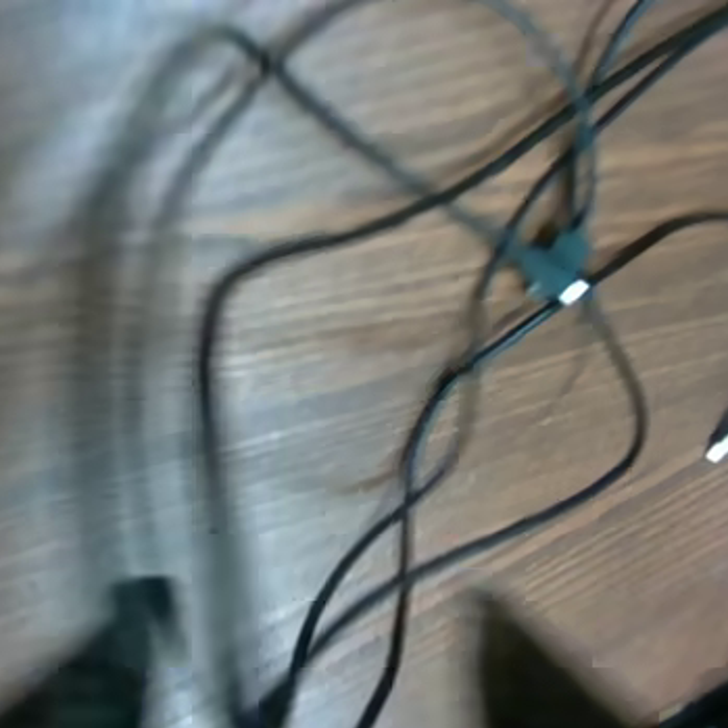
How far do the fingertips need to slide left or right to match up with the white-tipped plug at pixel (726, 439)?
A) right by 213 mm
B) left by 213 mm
A
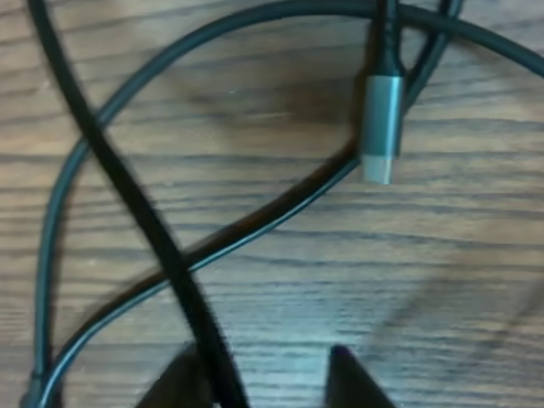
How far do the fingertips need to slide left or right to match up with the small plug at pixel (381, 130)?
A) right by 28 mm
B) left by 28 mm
A
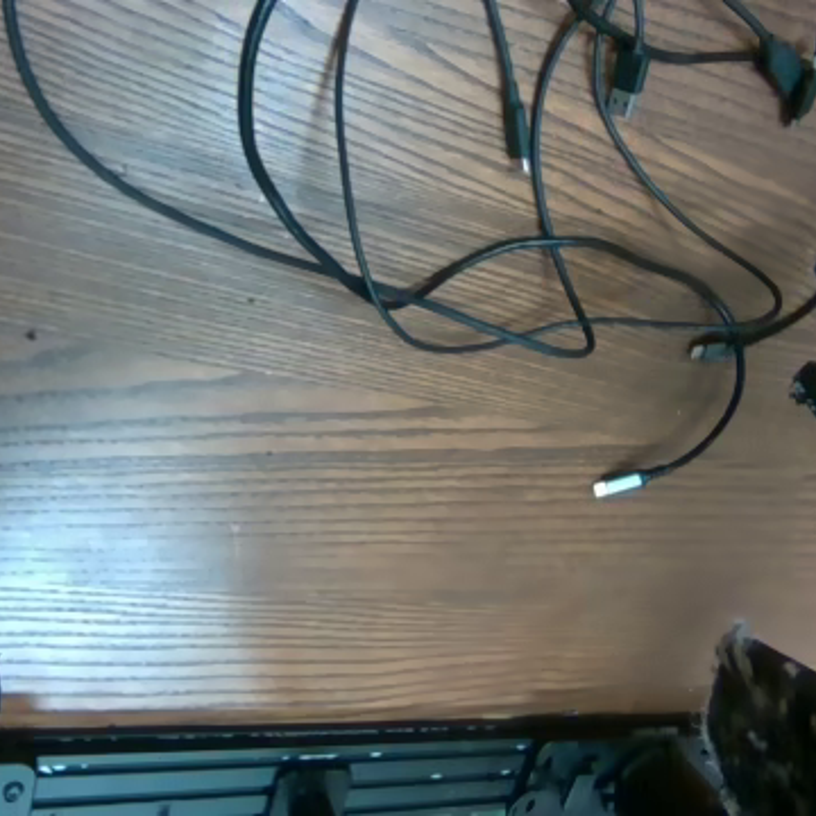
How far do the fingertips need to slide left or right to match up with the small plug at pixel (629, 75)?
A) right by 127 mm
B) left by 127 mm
A
